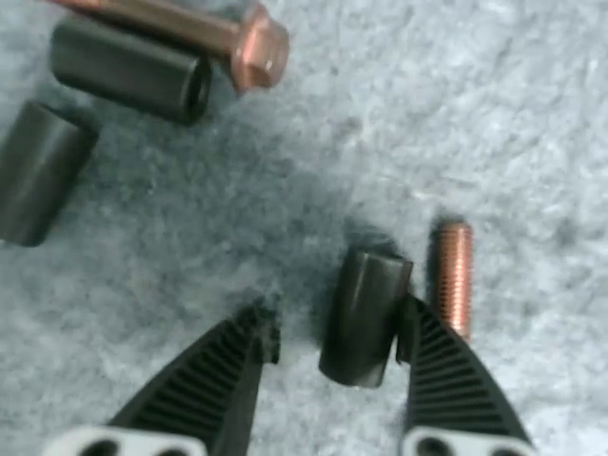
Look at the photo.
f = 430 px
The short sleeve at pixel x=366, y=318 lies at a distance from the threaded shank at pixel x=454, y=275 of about 2.8 centimetres.
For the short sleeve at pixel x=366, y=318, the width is 1.7 centimetres.
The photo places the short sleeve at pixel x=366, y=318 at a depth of 10.4 centimetres.
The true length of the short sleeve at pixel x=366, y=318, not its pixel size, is 3.3 centimetres.
